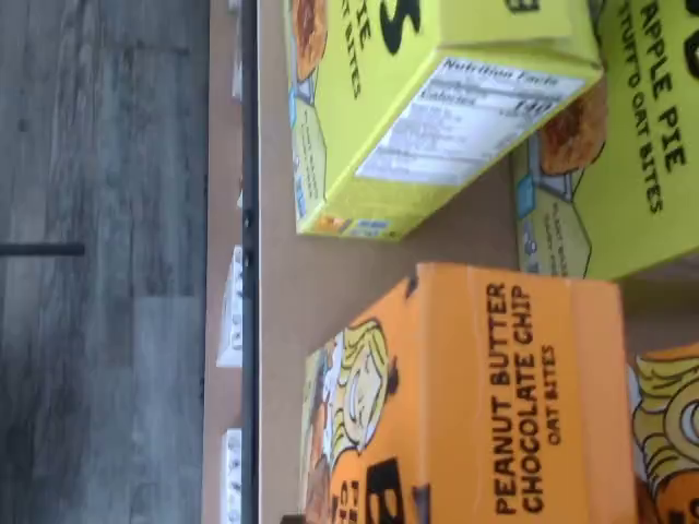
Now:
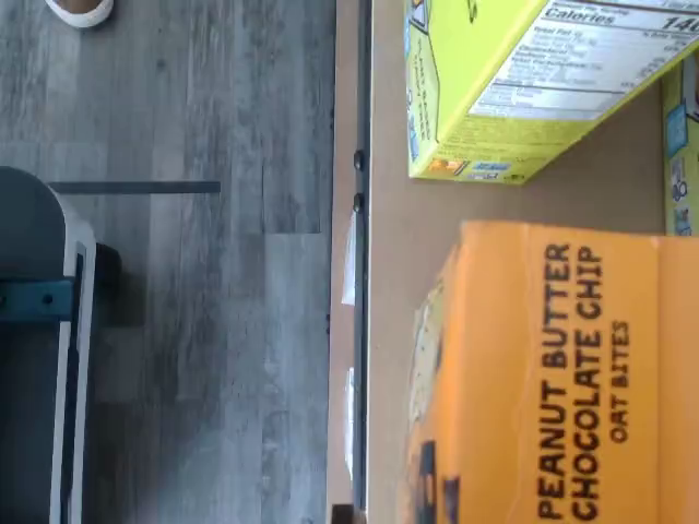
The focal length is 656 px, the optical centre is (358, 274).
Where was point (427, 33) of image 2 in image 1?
[313, 105]
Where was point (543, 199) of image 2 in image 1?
[417, 254]
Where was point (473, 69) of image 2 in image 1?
[359, 137]
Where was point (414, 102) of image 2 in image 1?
[301, 165]
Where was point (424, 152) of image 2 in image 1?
[311, 209]
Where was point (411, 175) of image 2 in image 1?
[298, 231]
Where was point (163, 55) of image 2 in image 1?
[26, 115]
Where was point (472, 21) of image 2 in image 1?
[356, 97]
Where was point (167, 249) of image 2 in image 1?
[24, 314]
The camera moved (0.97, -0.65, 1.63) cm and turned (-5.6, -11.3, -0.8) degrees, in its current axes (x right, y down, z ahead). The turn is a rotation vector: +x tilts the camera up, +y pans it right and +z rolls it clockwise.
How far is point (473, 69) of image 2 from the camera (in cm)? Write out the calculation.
In image 1: (359, 137)
Lens distortion: small
Without the rotation = (359, 137) rotated by (5.6, 11.3, 0.8) degrees = (494, 66)
Disparity in x = 494 - 473 = 21 px
Pixels from centre = 494 - 358 = 136 px
Depth = (focal length · move right - pixels from centre · move ahead) / disparity = (656 · 0.97 - 136 · 1.63) / 21 = (636.32 - 221.68) / 21 = 414.64 / 21 = 19.7 cm
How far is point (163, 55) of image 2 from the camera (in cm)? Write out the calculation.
In image 1: (26, 115)
Lens distortion: small
Without the rotation = (26, 115) rotated by (5.6, 11.3, 0.8) degrees = (171, 56)
Disparity in x = 171 - 163 = 8 px, too small to triangulate
Depth ≈ 103.9 cm
